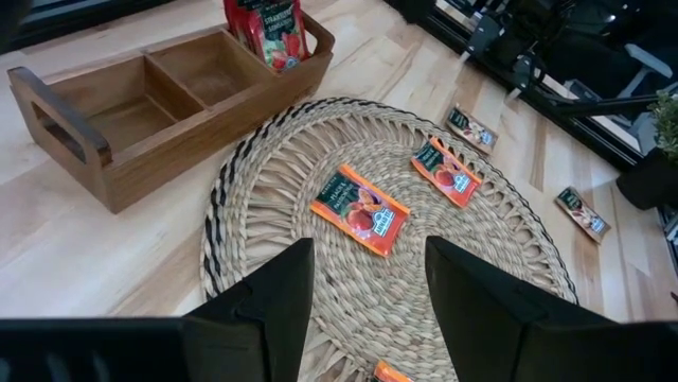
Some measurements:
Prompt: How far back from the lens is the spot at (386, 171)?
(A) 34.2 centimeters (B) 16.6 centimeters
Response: A

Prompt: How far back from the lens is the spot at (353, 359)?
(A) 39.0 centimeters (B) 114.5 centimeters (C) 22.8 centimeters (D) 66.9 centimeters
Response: C

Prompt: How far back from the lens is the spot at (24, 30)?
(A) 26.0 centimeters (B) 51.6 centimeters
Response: A

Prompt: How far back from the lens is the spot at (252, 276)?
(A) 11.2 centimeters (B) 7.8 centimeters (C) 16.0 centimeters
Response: B

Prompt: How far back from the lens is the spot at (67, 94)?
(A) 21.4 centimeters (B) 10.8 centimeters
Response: A

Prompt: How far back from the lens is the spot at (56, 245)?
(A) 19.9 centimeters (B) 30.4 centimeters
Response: A

